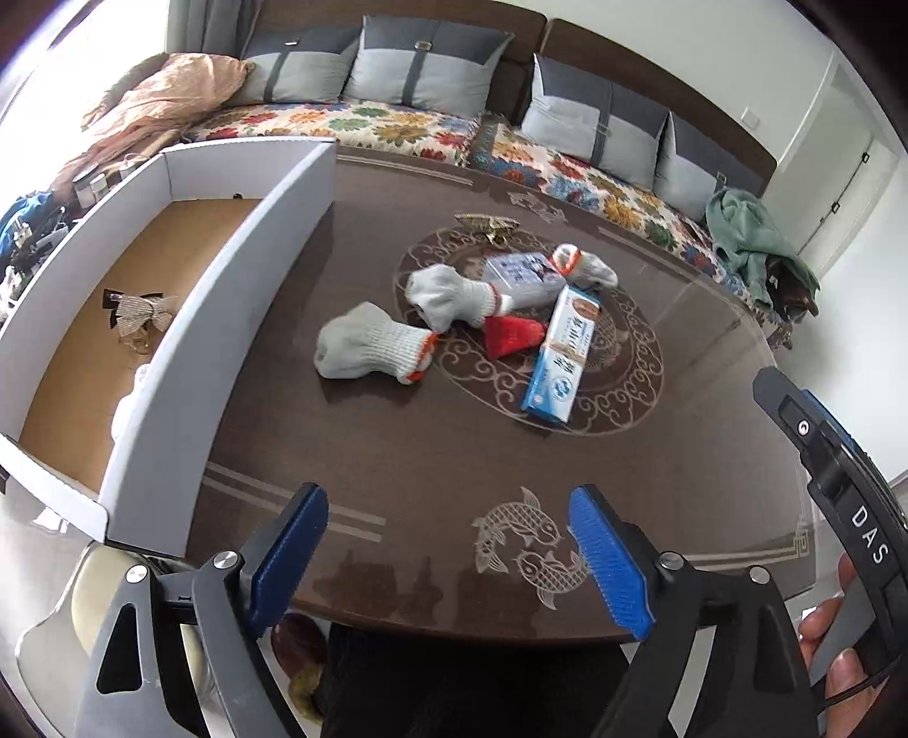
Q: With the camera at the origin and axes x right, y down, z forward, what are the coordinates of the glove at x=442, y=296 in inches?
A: [-0.1, -3.7, 12.7]
